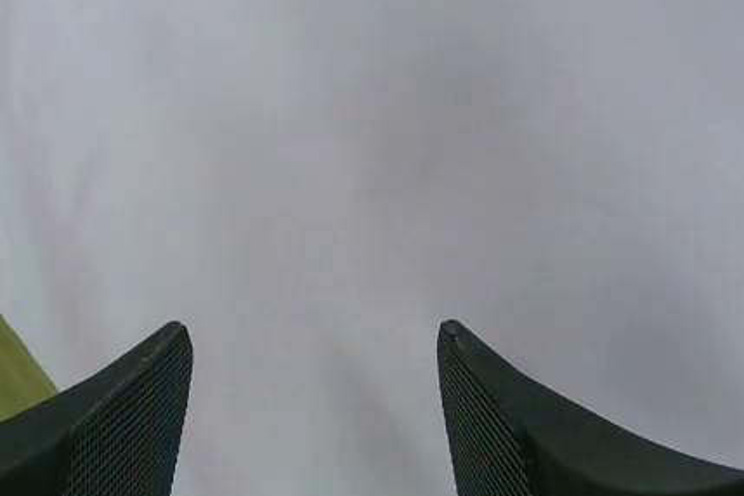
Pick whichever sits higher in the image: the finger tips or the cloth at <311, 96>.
the cloth at <311, 96>
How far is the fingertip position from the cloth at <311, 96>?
0.111 m
